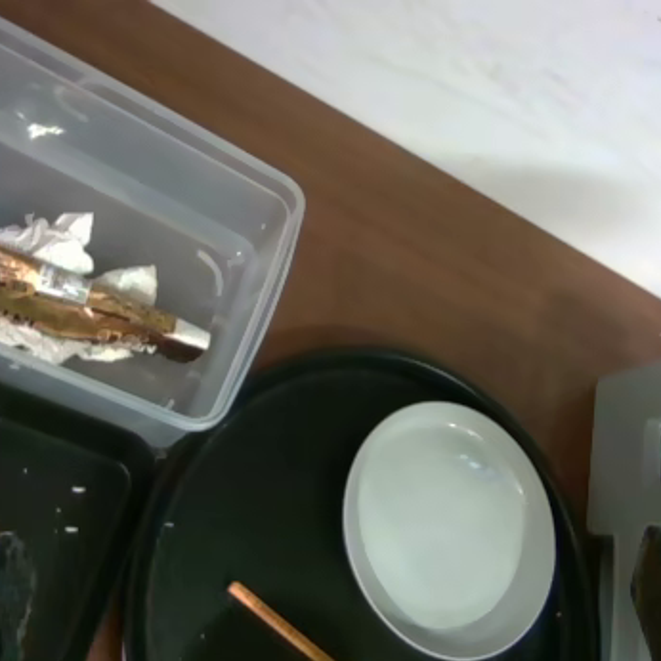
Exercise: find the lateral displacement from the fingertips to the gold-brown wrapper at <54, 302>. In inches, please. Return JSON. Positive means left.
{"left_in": 6.8}

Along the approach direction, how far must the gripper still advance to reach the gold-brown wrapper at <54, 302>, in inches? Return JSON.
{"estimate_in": 10.8}

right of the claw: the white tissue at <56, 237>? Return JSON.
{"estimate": false}

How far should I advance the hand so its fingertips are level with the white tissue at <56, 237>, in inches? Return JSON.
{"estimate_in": 11.9}

